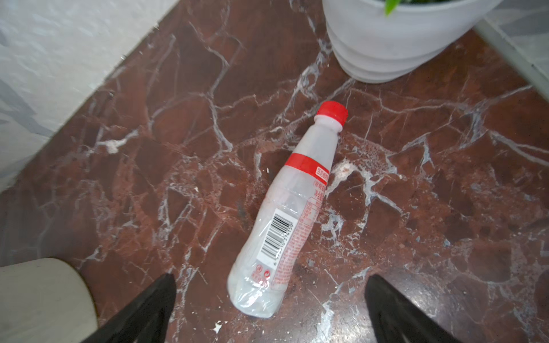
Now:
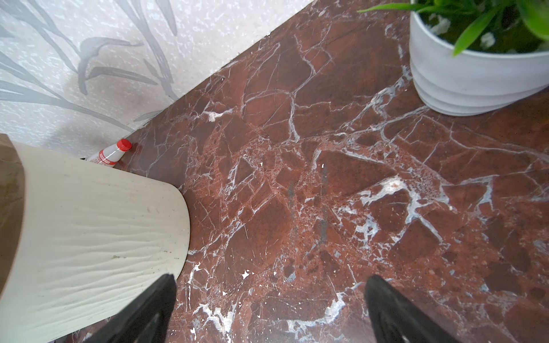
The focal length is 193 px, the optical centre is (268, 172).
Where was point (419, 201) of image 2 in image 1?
[371, 178]
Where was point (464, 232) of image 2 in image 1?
[417, 196]
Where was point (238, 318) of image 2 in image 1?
out of view
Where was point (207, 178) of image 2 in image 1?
[130, 228]
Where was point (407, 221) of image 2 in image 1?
[366, 203]
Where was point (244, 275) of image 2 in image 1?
[217, 328]
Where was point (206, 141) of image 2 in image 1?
[114, 180]
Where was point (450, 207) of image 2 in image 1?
[400, 176]
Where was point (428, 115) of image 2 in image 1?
[356, 87]
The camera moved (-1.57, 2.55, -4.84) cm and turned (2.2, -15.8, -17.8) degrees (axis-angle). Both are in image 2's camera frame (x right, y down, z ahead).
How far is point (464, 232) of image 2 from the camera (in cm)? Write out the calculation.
In image 1: (417, 196)
Lens distortion: small
With the camera's turn undone = (417, 196) rotated by (-2.2, 15.8, 17.8) degrees = (507, 282)
Disparity in y = 282 - 232 = 50 px
Pixels from centre = 282 - 172 = 110 px
Depth = (focal length * move down - pixels from centre * move ahead) / disparity = (193 * 2.55 - 110 * (-4.84)) / 50 = (492.15 - (-532.4)) / 50 = 1024.55 / 50 = 20.5 cm
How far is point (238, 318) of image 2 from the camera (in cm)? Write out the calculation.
In image 1: out of view, so can't triangulate
Depth by eye ≈ 29.1 cm
